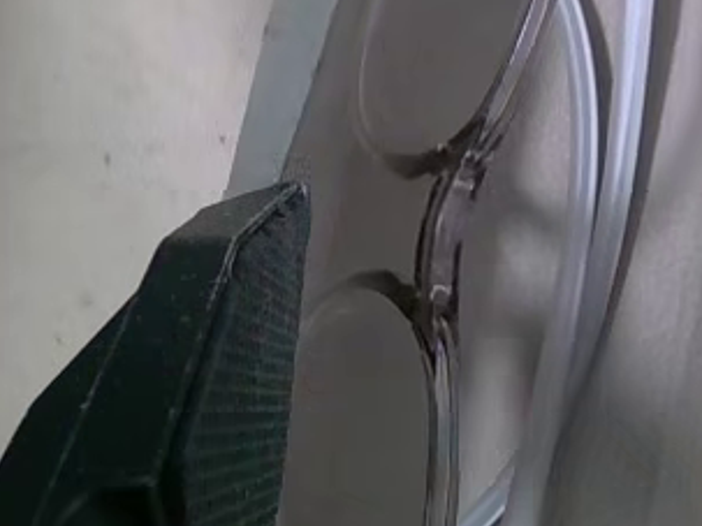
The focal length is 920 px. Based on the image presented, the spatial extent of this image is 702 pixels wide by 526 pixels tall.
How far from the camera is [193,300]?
75mm

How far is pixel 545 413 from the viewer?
11.5 centimetres

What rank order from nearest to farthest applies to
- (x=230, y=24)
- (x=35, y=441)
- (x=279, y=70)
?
(x=35, y=441), (x=279, y=70), (x=230, y=24)

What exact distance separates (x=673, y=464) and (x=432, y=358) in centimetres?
3.2

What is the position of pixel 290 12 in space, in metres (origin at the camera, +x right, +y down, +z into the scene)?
(-0.007, -0.029, 0.104)

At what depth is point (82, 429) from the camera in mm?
68

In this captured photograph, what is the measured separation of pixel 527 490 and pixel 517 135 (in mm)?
44

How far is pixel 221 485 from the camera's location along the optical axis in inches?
2.88

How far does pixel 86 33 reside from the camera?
6.02 inches

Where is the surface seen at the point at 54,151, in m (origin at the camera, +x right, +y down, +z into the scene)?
(-0.049, -0.019, 0.156)

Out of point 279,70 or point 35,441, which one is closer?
point 35,441

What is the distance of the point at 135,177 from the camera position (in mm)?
150

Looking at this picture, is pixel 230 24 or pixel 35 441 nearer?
pixel 35 441

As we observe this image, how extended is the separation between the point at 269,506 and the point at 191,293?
0.073ft

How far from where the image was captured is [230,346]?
0.074 metres

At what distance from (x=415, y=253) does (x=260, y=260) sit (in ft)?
0.130

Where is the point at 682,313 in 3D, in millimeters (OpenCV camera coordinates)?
(41, 6, 112)

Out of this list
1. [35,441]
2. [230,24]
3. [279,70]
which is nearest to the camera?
[35,441]

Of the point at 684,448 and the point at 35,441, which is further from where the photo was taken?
the point at 684,448

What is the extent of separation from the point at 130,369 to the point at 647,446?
0.224 ft

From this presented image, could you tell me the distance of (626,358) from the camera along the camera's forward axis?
0.373ft

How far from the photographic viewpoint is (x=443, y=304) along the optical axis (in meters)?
0.114
